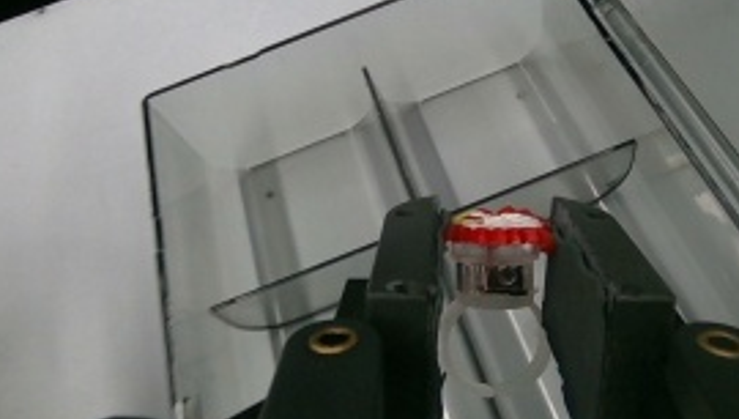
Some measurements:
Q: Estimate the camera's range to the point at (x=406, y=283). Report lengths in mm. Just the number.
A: 78
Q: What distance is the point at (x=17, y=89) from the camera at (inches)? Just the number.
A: 10.6
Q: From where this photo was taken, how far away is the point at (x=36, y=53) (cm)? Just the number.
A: 27.8
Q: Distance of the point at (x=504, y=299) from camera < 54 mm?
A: no
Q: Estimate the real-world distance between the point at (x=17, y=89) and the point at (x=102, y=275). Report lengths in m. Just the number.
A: 0.112
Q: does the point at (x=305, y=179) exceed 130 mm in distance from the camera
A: yes
